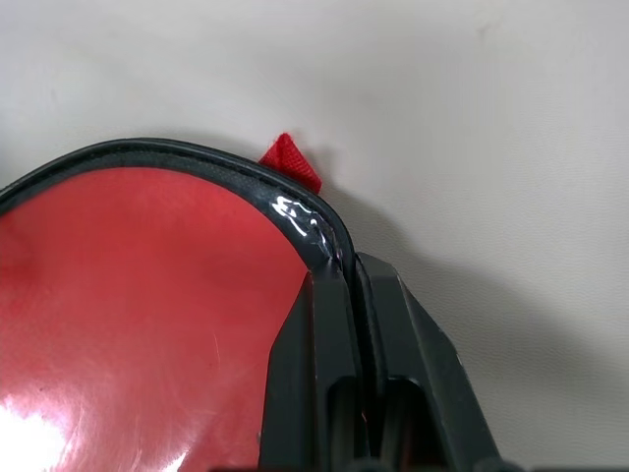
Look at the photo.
How much distance separates the camera from the surface at (478,186)? In cm, please.
10.9 cm
The surface at (142,276) is how far from the camera? In cm, please.
11.2 cm
Work out how far the surface at (142,276) is from the surface at (526,224). In cm, please.
10.9 cm
Checking: how far is the surface at (463,272) from the surface at (478,186)? In cm, please.
2.5 cm
Answer this for the image: the surface at (486,206) closer to the camera than the surface at (326,357)?
No
What's the z-distance of the surface at (526,224) from the camera? In cm, please.
10.4 cm
camera to the surface at (463,272) distance pls
In cm, please.
10.4 cm
